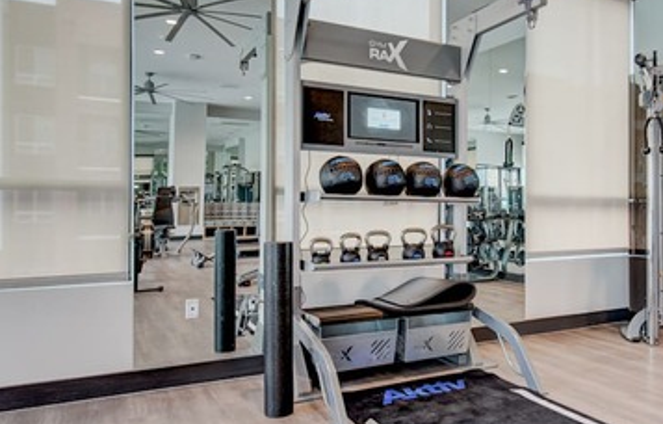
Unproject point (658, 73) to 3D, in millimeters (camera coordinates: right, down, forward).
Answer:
(2864, -1214, 4585)

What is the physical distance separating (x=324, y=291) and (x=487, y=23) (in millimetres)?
2253

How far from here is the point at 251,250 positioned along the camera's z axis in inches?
161

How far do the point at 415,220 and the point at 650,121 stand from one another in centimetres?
227

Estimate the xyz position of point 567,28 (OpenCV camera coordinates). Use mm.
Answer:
(2174, -1691, 4929)

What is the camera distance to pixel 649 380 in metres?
3.50

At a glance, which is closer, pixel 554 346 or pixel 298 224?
pixel 298 224

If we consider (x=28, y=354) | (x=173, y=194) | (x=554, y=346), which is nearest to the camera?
(x=28, y=354)

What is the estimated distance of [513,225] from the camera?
5290 millimetres

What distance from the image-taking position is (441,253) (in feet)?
12.9

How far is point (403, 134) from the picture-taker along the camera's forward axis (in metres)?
3.88

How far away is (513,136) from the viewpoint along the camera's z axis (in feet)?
16.7

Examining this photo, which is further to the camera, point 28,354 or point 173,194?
point 173,194

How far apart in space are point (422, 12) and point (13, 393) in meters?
3.65

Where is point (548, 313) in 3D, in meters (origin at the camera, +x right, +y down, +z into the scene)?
(1.95, 0.90, 4.92)

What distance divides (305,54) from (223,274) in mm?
1564

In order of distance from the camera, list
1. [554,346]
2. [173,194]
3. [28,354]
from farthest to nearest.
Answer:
[173,194] > [554,346] > [28,354]

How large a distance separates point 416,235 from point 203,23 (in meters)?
2.14

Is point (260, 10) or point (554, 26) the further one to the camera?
point (554, 26)

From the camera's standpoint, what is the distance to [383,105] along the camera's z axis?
3.81 meters

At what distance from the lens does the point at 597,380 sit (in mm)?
3557

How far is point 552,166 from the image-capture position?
4.89 m

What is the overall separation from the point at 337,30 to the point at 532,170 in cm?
224
